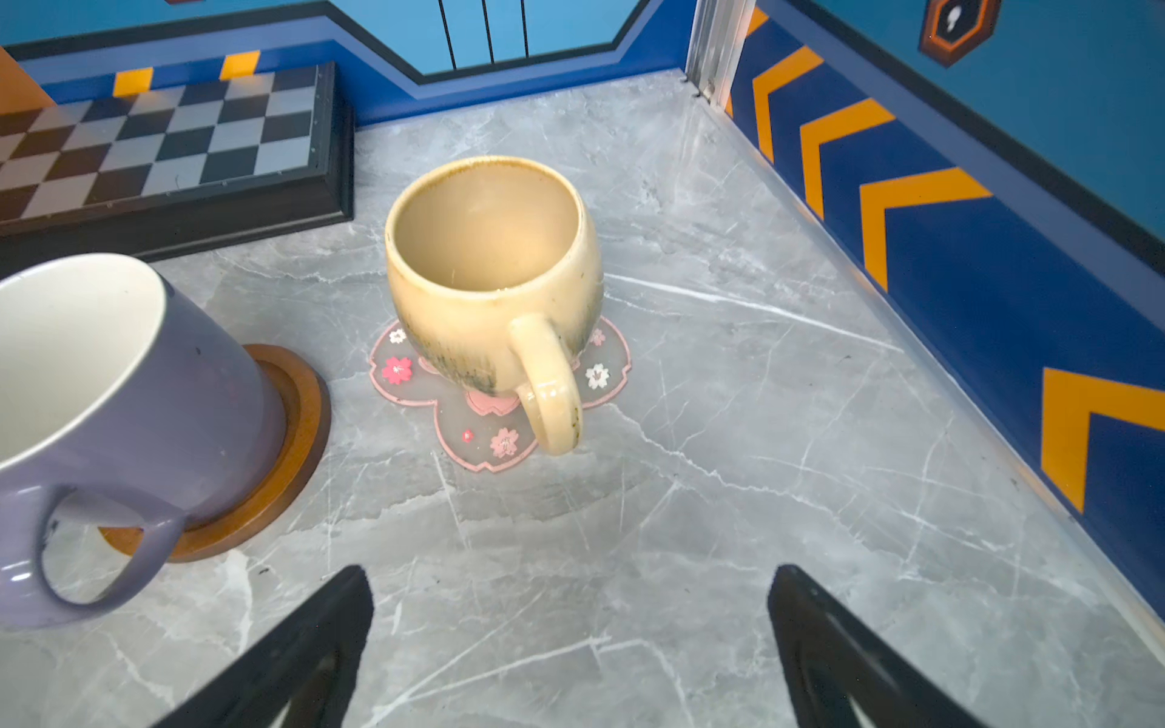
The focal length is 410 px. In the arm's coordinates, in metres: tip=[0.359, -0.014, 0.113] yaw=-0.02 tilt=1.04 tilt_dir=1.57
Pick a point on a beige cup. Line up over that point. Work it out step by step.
Beige cup: at (495, 269)
Where the gripper would land: (573, 610)
Offset right in the image ≈ -0.043 m
Offset up in the image ≈ 0.163 m
Image right, in the arm's axes = (cos(yaw), sin(yaw)) = (cos(-0.02), sin(-0.02)) = (1.000, -0.020)
Image up, in the arm's axes = (-sin(yaw), cos(yaw)) = (0.020, 1.000)
Move = offset right · image right + offset up · image up = -0.043 · (1.000, -0.020) + 0.163 · (0.020, 1.000) = (-0.040, 0.164) m
New position = tip + move = (0.359, -0.014) + (-0.040, 0.164) = (0.319, 0.150) m
Distance to move = √((-0.040)² + 0.164²) = 0.169 m
Lined up before moving (within 0.02 m)? 0.169 ≥ 0.02, so no
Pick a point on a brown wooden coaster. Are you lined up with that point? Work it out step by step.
Brown wooden coaster: at (301, 387)
Where the gripper would land: (573, 610)
Offset right in the image ≈ -0.149 m
Offset up in the image ≈ 0.100 m
Image right, in the arm's axes = (cos(yaw), sin(yaw)) = (cos(-0.02), sin(-0.02)) = (1.000, -0.020)
Image up, in the arm's axes = (-sin(yaw), cos(yaw)) = (0.020, 1.000)
Move = offset right · image right + offset up · image up = -0.149 · (1.000, -0.020) + 0.100 · (0.020, 1.000) = (-0.147, 0.103) m
New position = tip + move = (0.359, -0.014) + (-0.147, 0.103) = (0.212, 0.089) m
Distance to move = √((-0.147)² + 0.103²) = 0.179 m
Lined up (within 0.02 m)? 0.179 ≥ 0.02, so no
